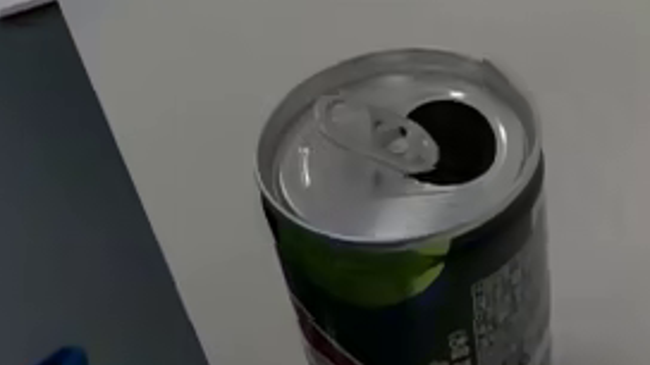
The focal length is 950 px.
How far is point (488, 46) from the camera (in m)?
0.359
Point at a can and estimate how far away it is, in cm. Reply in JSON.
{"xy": [409, 282], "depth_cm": 15.8}
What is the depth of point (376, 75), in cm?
18.7
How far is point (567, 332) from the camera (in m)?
0.255
